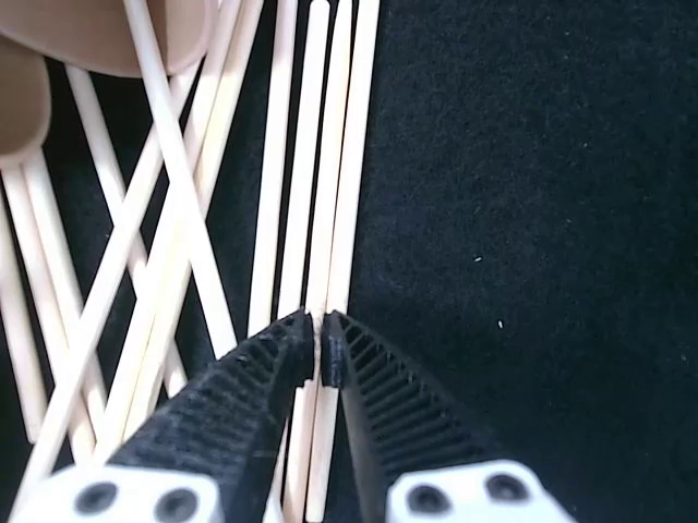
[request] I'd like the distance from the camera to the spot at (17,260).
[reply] 14.0 cm
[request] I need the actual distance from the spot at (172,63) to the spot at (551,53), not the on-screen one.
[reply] 10.8 cm
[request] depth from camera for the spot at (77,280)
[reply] 13.8 cm
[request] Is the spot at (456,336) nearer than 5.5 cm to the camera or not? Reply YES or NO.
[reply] NO
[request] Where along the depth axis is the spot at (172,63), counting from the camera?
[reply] 13.8 cm
